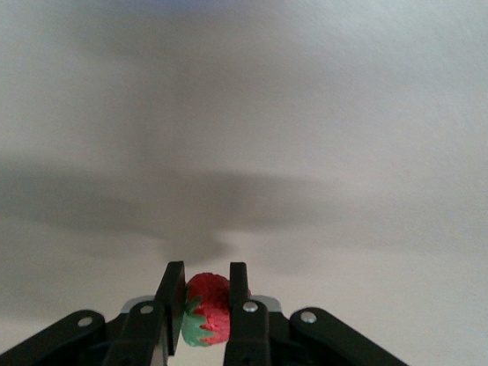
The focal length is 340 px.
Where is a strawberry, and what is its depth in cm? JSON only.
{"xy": [206, 313], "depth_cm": 14.5}
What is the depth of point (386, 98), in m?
0.164
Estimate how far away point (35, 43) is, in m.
0.159
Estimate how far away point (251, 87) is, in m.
0.164
